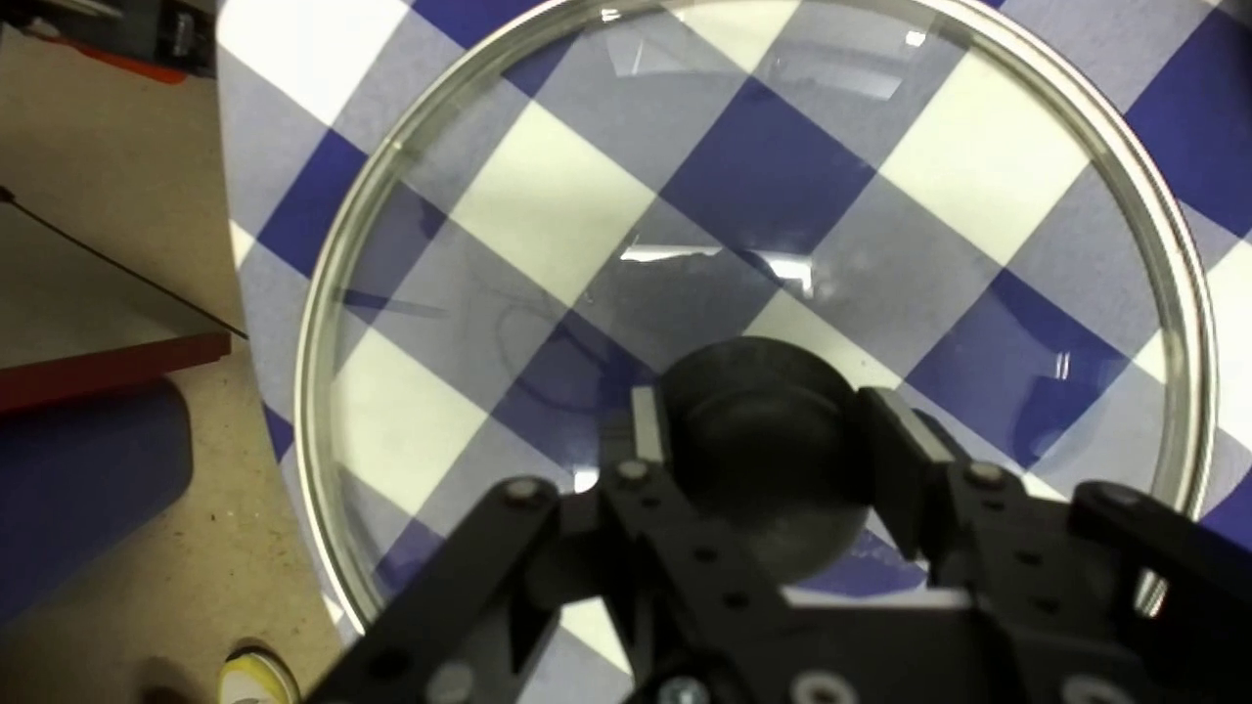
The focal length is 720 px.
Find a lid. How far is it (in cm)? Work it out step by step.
Position in the image: (547, 205)
Edges: (303, 336), (1180, 216)
Size in the image = √((1180 - 303)² + (336 - 216)²) = 885 px
Real size ≈ 23.8 cm
Depth = focal length × real size / size in the image = 720 × 23.8 / 885 = 19.4 cm
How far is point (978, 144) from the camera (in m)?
0.194
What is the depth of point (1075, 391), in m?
0.202
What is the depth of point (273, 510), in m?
1.054
